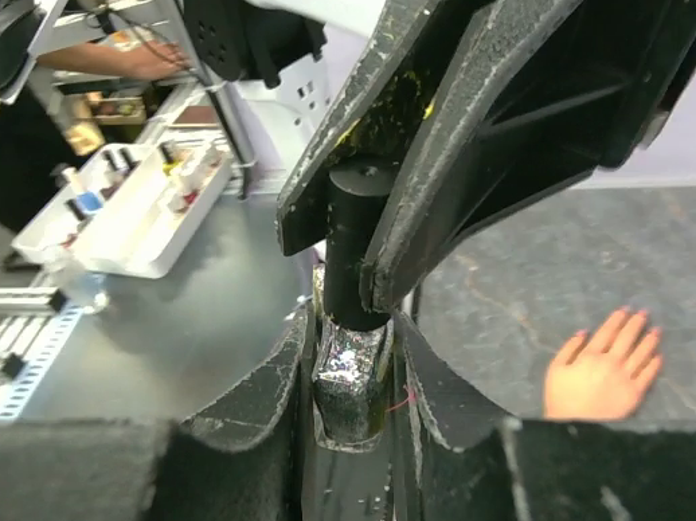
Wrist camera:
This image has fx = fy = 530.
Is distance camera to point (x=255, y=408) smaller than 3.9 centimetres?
No.

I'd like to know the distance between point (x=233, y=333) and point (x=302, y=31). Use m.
I get 0.401 metres.

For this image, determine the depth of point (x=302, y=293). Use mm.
Roughly 698 millimetres from the viewpoint.

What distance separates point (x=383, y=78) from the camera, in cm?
Maybe 9.2 centimetres.

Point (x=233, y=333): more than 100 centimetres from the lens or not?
No.

